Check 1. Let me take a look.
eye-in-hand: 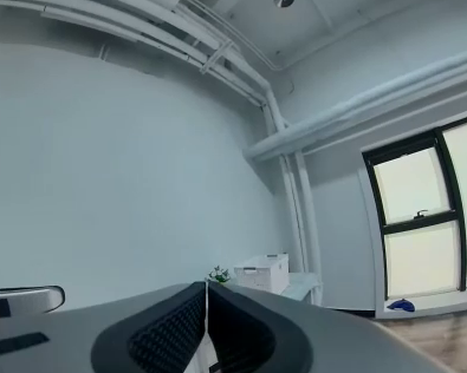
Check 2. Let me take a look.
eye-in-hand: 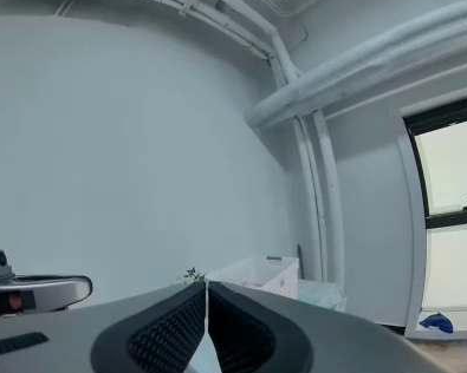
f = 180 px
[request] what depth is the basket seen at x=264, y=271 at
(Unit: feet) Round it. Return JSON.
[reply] {"value_ft": 3}
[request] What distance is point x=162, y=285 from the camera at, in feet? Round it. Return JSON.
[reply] {"value_ft": 3}
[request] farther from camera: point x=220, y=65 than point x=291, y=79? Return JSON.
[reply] {"value": true}
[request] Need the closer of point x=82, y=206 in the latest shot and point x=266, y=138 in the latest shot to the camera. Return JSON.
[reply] {"value": "point x=82, y=206 in the latest shot"}
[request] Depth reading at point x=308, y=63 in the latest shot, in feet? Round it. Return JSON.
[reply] {"value_ft": 5}
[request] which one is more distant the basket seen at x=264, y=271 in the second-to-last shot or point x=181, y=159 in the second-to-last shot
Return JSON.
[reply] {"value": "point x=181, y=159 in the second-to-last shot"}
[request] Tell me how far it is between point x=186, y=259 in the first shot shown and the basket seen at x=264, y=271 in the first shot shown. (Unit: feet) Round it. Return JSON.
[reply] {"value_ft": 2}
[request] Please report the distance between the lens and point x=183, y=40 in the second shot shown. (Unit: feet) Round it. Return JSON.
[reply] {"value_ft": 4}
